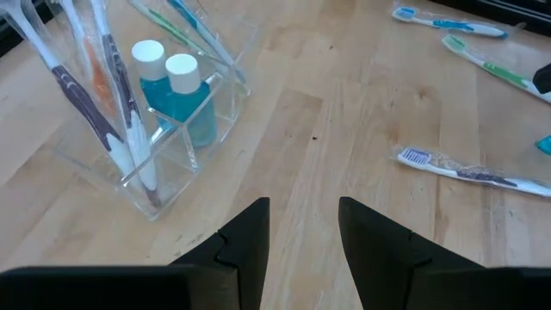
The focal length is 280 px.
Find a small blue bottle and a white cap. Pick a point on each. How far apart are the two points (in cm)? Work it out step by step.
Small blue bottle: at (190, 94), depth ≈ 20.6 cm
White cap: at (181, 65), depth ≈ 19.7 cm
Offset across the image ≈ 1.9 cm
Depth offset = 20.6 - 19.7 = 0.9 cm
Distance = √(offset across the image² + depth offset²) = √(1.9² + 0.9²) = 2.1 cm
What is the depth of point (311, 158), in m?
0.28
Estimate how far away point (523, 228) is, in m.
0.27
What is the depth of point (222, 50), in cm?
24.5
